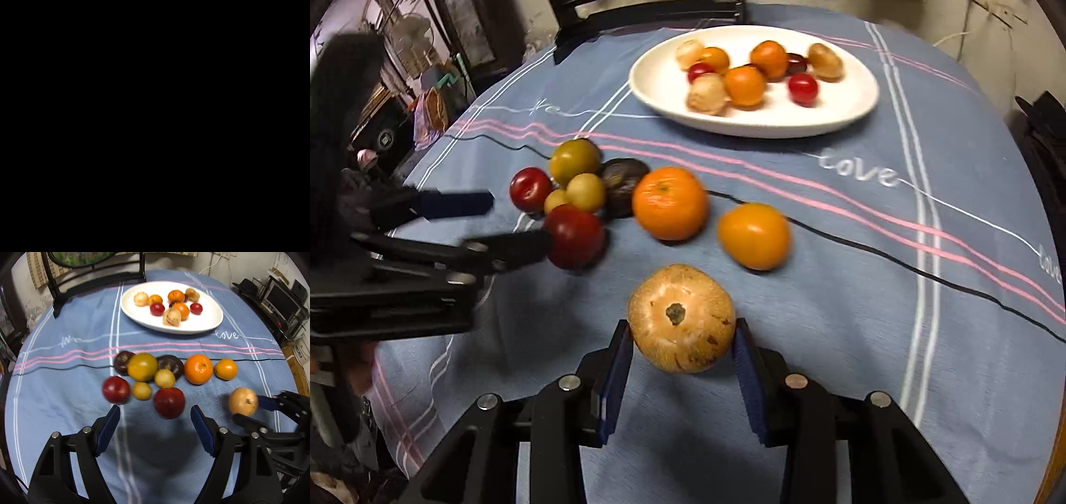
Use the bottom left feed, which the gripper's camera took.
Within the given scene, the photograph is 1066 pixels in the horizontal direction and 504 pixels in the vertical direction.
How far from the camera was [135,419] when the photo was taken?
15.8cm

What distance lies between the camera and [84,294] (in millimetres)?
323

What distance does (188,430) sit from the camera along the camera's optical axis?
0.152 metres

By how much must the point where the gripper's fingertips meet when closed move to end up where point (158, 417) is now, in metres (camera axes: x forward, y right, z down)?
(0.030, 0.006, 0.025)

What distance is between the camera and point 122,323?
0.791 ft

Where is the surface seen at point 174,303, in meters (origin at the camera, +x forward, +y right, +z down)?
(0.241, 0.047, -0.168)

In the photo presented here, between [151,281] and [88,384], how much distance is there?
426mm

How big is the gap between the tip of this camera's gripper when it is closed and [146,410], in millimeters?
40

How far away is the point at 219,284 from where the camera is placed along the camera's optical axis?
0.399 m

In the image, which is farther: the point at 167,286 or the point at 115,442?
the point at 167,286

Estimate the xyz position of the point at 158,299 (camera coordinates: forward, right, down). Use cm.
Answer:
(24.1, 0.9, -17.8)

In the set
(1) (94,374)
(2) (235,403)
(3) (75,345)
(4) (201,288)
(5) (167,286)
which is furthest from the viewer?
(4) (201,288)

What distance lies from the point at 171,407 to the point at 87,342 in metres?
0.209

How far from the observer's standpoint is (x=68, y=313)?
27.4 centimetres

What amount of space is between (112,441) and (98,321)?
255 mm

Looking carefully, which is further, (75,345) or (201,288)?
(201,288)

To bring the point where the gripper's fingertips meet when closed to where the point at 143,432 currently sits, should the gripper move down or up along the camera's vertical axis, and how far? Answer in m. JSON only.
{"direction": "down", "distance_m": 0.045}

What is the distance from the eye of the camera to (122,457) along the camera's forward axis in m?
0.129

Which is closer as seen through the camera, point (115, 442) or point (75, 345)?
point (115, 442)

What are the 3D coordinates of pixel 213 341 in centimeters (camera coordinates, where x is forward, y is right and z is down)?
(22.5, 12.3, -7.1)

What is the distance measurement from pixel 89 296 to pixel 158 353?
371mm

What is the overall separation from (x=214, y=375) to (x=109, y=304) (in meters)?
0.318

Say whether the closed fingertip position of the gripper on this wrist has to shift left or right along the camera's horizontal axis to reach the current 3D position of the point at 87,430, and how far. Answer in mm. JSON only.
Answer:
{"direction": "left", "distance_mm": 49}

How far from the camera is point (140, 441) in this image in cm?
14.4

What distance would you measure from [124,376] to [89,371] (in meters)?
0.066

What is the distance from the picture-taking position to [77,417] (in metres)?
0.148

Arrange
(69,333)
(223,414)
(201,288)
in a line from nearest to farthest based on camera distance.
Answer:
(223,414)
(69,333)
(201,288)
